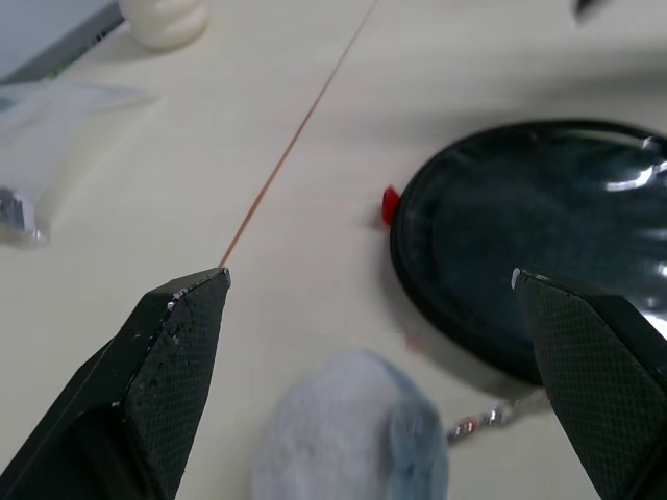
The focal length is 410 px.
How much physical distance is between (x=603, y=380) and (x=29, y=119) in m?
0.483

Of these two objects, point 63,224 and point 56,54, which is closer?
point 63,224

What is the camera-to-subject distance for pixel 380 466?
11.5cm

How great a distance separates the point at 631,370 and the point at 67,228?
36.8 centimetres

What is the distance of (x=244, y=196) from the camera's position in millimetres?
304

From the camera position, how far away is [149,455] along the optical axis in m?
0.061

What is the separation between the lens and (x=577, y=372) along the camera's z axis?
2.99 inches

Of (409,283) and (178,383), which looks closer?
(178,383)

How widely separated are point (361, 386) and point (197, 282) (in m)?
0.073

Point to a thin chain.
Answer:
(490,418)

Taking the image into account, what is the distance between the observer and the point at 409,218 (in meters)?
0.248

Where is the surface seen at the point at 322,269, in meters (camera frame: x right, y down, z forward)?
(-0.006, 0.010, 0.246)

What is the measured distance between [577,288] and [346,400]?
78mm

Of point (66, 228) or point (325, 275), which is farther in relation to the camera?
point (66, 228)

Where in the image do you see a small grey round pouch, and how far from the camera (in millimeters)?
(349, 439), 123 millimeters

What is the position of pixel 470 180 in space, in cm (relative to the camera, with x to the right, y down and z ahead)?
(8.8, -4.5, 25.9)

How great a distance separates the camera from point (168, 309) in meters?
0.071

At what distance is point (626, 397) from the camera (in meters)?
0.063

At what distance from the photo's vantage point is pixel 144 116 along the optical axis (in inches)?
16.38
